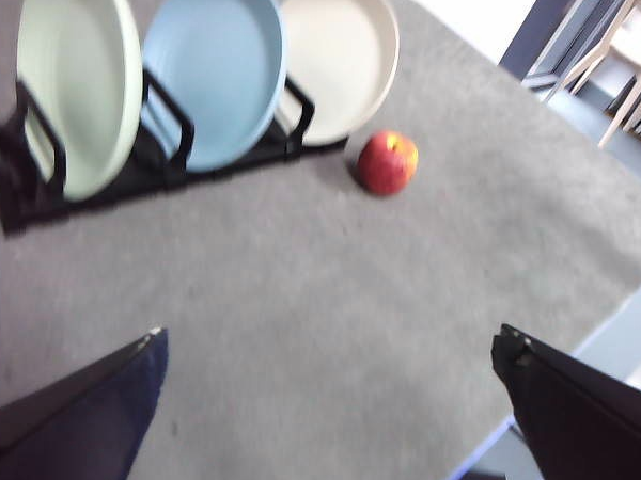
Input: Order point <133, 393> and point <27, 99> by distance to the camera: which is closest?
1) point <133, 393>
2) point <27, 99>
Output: 1) point <133, 393>
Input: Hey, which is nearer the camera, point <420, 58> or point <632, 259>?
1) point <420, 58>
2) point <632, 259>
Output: 2) point <632, 259>
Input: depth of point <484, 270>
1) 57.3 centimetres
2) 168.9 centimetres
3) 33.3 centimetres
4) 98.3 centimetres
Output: 1) 57.3 centimetres
